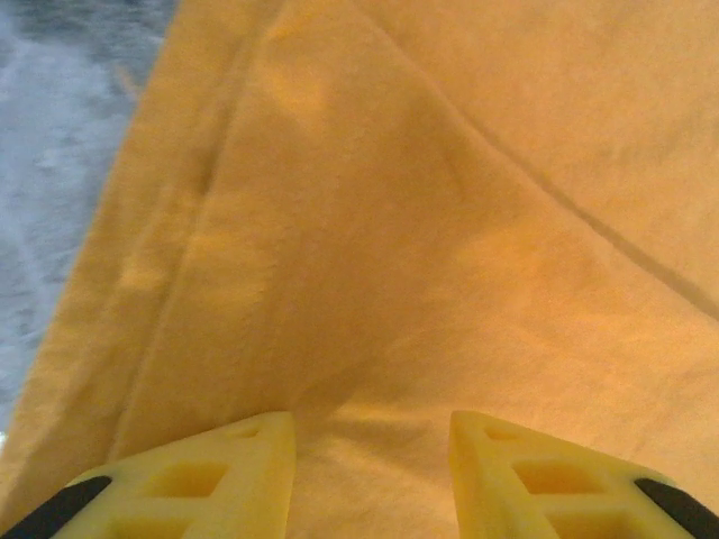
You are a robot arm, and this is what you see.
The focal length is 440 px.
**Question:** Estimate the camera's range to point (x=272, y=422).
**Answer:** around 8.0 cm

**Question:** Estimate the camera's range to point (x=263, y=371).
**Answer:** around 8.9 cm

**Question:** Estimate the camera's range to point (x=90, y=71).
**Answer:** around 7.4 cm

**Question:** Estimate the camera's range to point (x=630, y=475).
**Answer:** around 6.3 cm

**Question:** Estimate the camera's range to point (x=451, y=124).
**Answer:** around 9.8 cm

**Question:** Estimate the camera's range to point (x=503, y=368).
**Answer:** around 11.4 cm

